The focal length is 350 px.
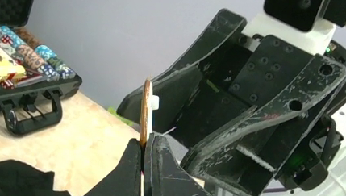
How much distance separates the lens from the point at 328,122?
334 mm

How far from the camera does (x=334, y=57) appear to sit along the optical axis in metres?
0.30

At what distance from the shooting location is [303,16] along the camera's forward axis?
24.9 centimetres

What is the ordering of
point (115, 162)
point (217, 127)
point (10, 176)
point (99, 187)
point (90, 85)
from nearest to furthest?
point (99, 187)
point (217, 127)
point (10, 176)
point (115, 162)
point (90, 85)

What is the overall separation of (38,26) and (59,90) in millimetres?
242

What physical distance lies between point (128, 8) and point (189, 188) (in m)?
0.75

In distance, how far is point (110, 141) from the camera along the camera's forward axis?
745 millimetres

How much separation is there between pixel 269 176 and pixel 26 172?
0.43 metres

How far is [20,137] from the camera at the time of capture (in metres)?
0.59

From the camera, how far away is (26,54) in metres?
0.71

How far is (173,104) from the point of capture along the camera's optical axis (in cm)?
23.2

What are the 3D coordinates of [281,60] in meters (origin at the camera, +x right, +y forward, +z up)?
(0.073, 0.245, 0.025)

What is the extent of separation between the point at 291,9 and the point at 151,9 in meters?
0.57

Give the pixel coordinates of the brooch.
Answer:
(145,111)

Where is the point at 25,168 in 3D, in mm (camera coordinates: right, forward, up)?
(-234, 535, -111)

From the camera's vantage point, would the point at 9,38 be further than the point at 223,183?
Yes

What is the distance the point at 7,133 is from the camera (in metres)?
0.58

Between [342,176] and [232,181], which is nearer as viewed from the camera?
[232,181]
